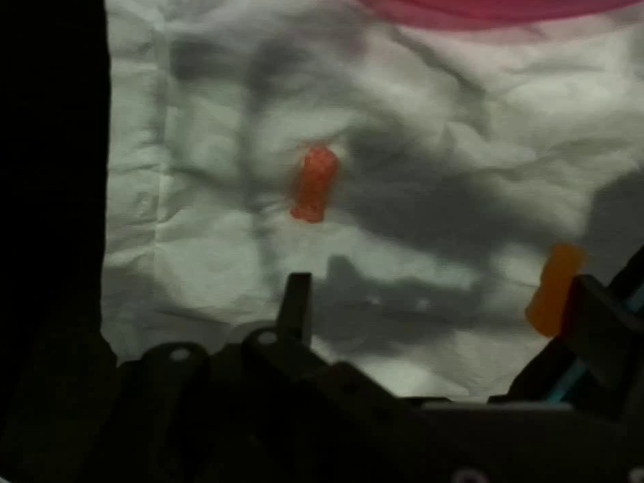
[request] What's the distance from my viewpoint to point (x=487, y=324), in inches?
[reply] 8.9
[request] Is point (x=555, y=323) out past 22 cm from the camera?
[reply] No
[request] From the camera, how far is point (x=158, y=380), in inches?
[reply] 4.0
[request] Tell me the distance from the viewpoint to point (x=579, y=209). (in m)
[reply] 0.185
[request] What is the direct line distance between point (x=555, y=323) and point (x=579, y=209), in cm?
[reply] 4.7
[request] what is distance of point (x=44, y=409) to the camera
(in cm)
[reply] 28.1
